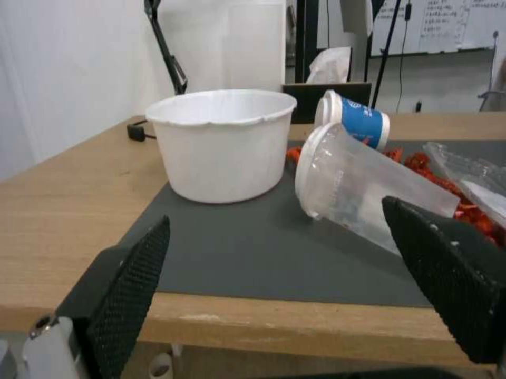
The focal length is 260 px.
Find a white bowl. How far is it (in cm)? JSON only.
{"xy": [222, 138], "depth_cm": 30.8}
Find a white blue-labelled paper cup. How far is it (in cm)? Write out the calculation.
Pixel: (364, 122)
Endpoints: (317, 106), (389, 132)
Size in pixels = sqrt((389 - 317)^2 + (132 - 106)^2) = 77 px
Actual size ≈ 13.2 cm
Depth = focal length * actual size / size in pixels = 260 * 13.2 / 77 = 44.6 cm
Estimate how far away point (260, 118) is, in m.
0.308
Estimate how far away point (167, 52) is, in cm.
66.8
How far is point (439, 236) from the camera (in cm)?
8.2
